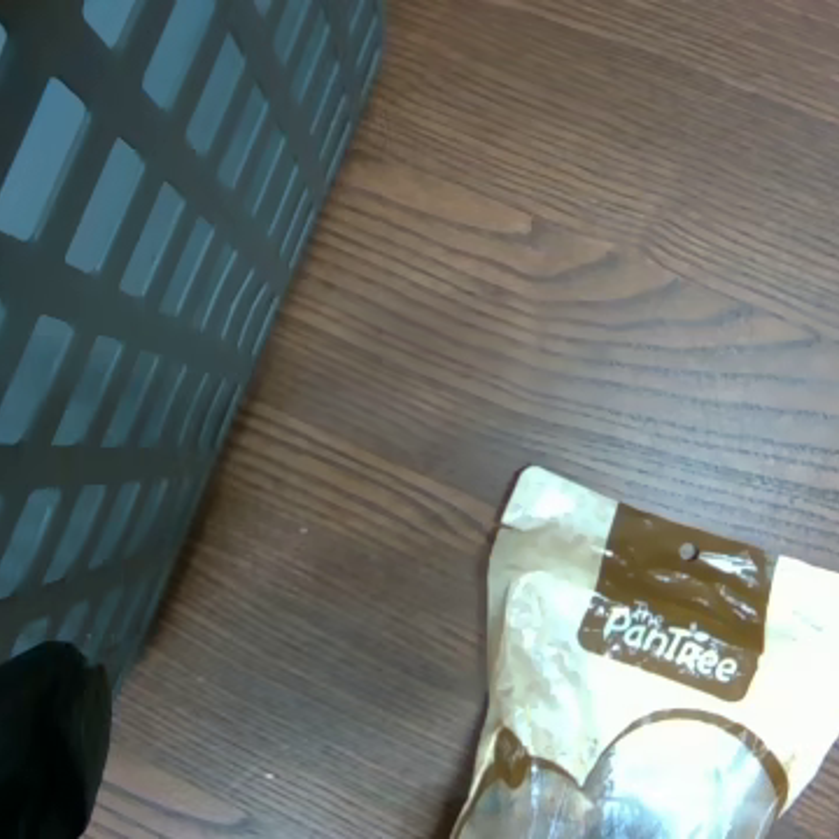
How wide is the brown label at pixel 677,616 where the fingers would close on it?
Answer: 6.9 centimetres
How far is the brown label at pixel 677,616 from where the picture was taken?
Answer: 30.2 centimetres
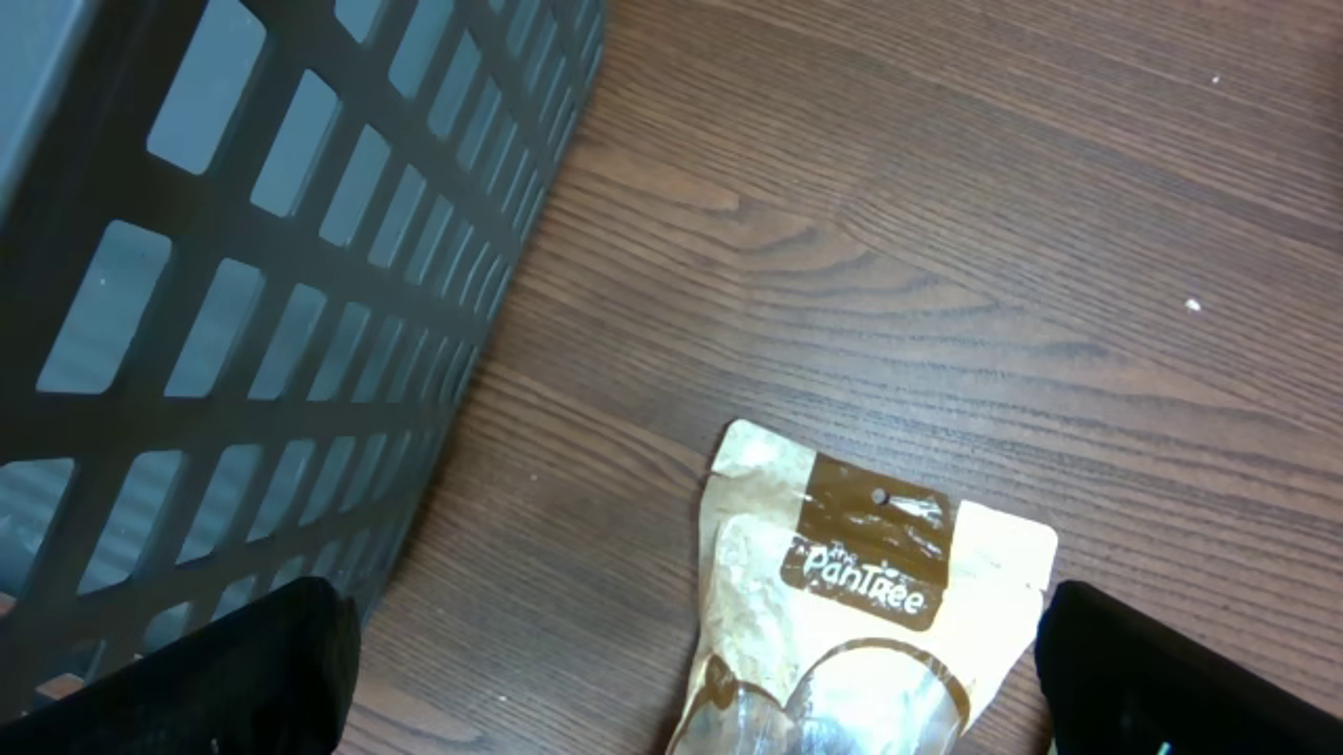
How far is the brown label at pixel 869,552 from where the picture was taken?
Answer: 30.2 centimetres
